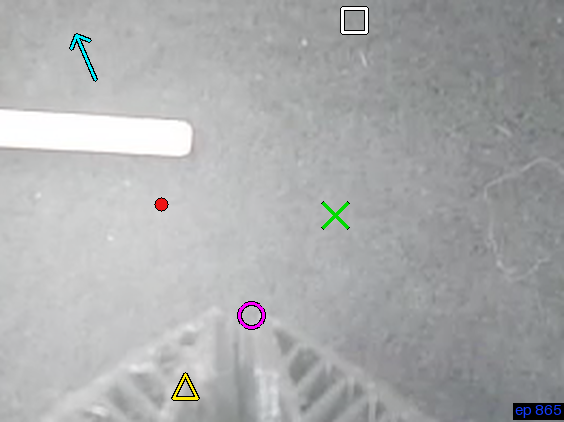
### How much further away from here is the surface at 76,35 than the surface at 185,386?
4.8 cm

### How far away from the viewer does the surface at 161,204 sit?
16.1 cm

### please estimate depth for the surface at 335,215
16.5 cm

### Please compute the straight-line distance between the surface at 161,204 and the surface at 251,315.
2.4 cm

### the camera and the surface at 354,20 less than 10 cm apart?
No

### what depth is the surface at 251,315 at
15.9 cm

